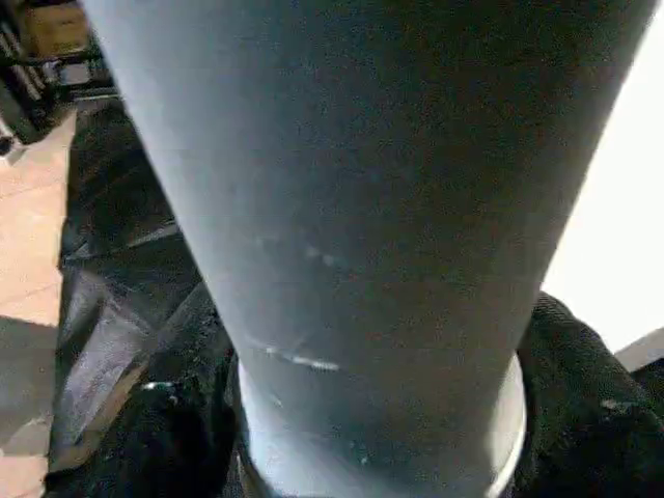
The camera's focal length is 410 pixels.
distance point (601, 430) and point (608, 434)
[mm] My estimate is 1 mm.
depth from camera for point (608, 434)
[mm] The depth is 61 mm.
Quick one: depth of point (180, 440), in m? Somewhere near 0.064 m.
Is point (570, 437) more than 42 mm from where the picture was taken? Yes
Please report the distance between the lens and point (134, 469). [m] About 0.057 m from the camera.
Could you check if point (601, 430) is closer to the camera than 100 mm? Yes
